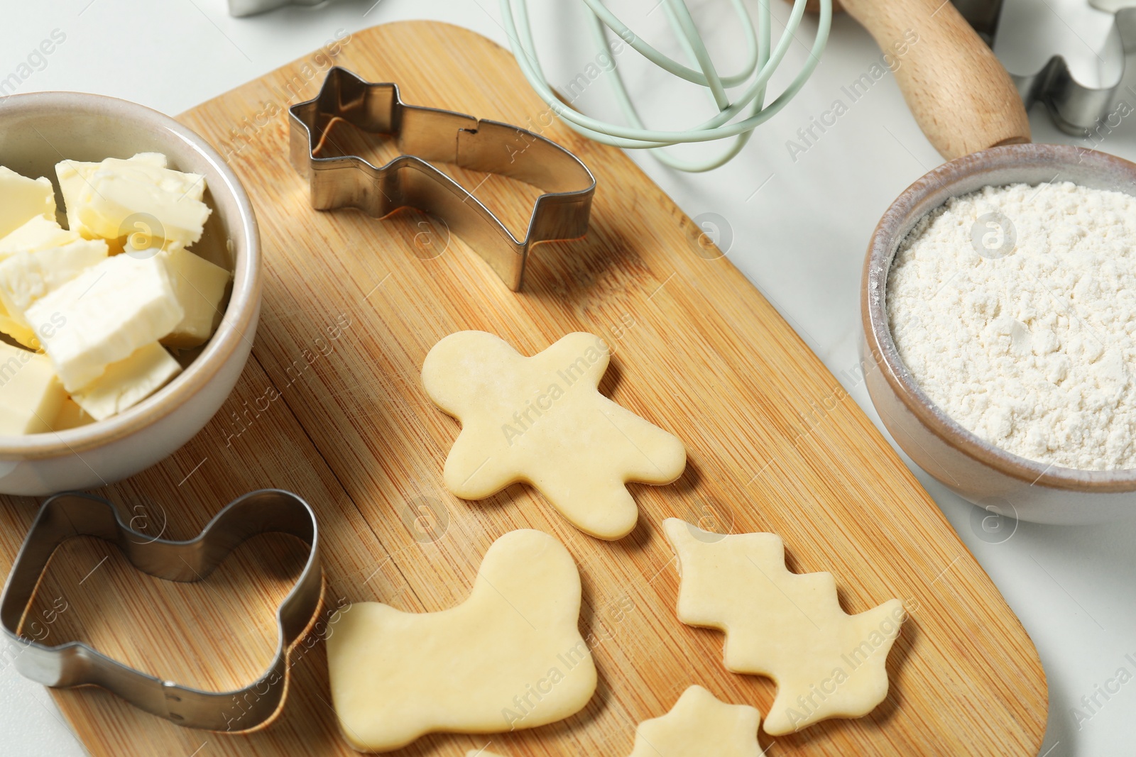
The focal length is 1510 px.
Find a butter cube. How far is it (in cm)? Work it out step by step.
Location: (105, 317)
Edges: (45, 350), (168, 279)
Apparent span = √((168 − 45)² + (350 − 279)²) = 142 px
Real span ≈ 3.2 cm
Distance = focal length × real span ÷ apparent span = 1510 × 3.2 ÷ 142 = 34.0 cm
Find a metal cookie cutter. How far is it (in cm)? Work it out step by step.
Location: (429, 179)
Edges: (291, 120), (586, 216)
Apparent span = √((586 − 291)² + (216 − 120)²) = 310 px
Real span ≈ 8.5 cm
Distance = focal length × real span ÷ apparent span = 1510 × 8.5 ÷ 310 = 41.4 cm
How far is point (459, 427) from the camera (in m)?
0.39
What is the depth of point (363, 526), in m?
0.37
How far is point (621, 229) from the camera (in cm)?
42.0
